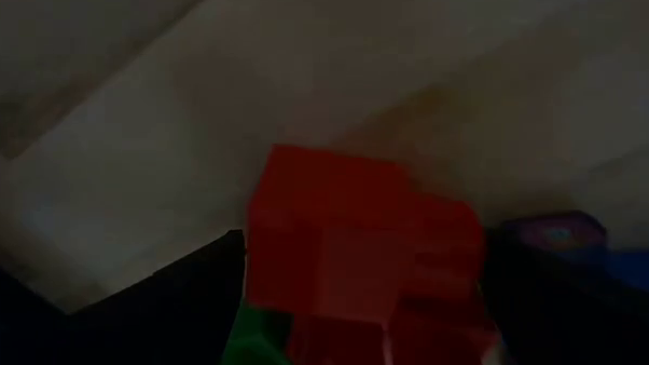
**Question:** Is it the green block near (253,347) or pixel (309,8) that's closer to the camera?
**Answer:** Pixel (309,8).

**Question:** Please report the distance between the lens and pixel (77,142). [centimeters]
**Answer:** 10.4 centimeters.

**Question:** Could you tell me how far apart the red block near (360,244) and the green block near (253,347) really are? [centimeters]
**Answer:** 5.3 centimeters.

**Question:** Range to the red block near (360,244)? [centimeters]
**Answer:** 8.1 centimeters.

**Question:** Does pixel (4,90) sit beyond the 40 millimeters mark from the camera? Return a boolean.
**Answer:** True

